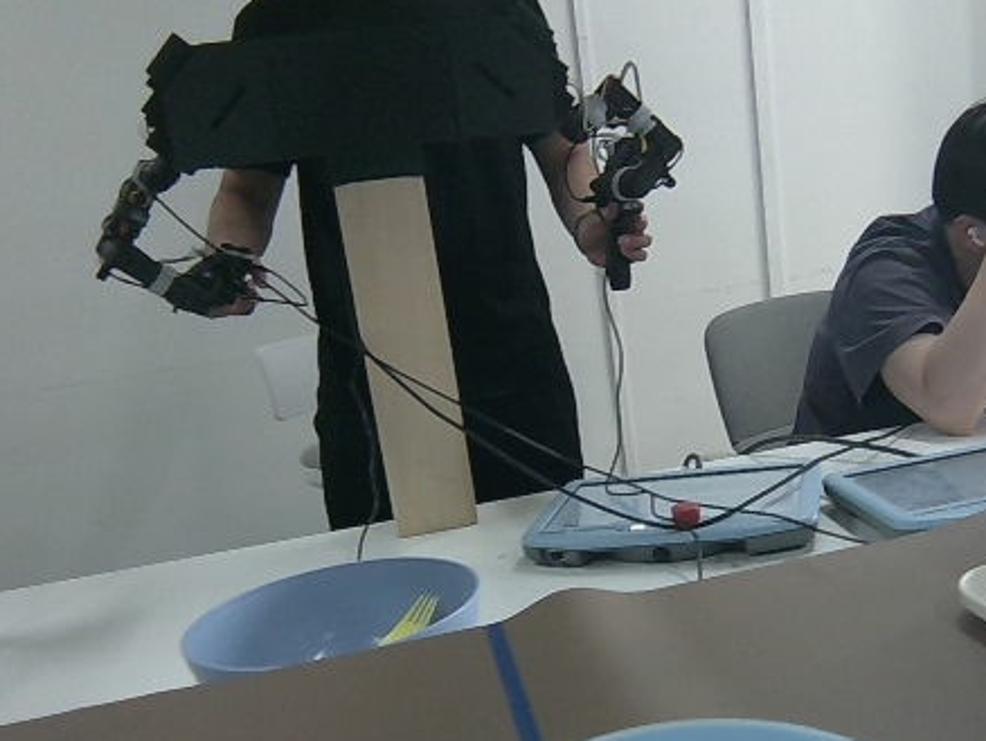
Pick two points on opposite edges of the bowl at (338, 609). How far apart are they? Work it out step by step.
Real size ≈ 19.7 cm
Edge pixels: (183, 642), (478, 581)
Size in pixels = √((478 − 183)² + (642 − 581)²) = 301 px
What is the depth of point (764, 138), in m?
2.521
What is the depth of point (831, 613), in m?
0.582
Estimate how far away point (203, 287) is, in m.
1.272
